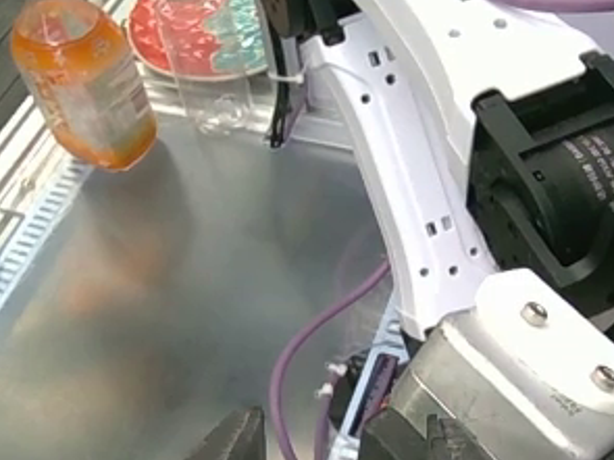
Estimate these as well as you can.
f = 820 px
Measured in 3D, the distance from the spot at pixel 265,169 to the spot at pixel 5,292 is 27 centimeters.
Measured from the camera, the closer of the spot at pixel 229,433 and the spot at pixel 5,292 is the spot at pixel 229,433.
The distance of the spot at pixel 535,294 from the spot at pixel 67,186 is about 73 centimeters.
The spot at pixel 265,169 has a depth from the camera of 83 centimeters.
